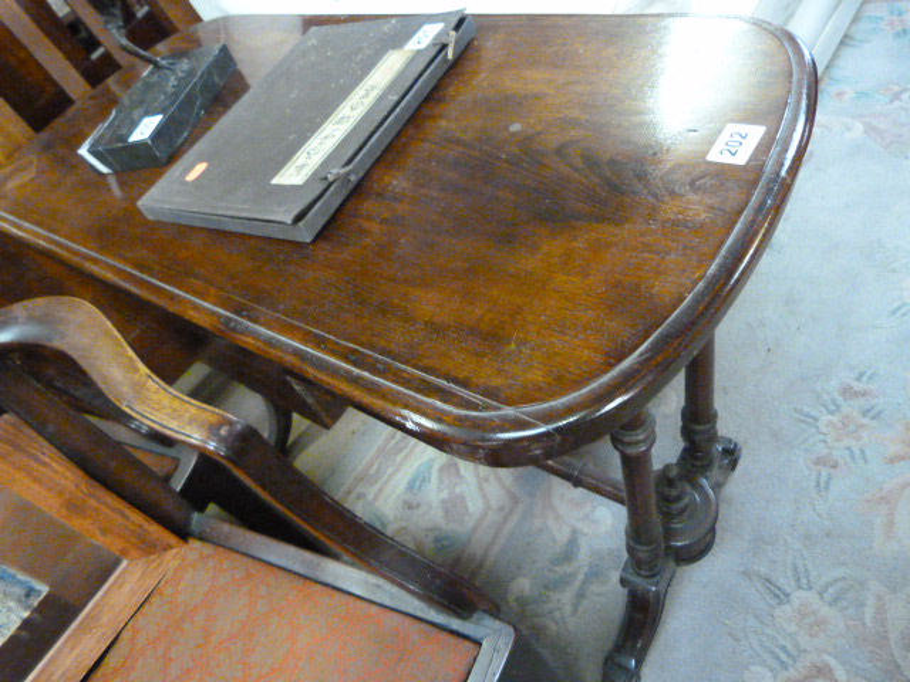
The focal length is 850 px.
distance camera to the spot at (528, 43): 0.931m
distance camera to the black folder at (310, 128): 0.884m
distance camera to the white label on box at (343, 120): 0.873m
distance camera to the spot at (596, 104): 0.815m
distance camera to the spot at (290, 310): 0.763m
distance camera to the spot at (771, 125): 0.720m
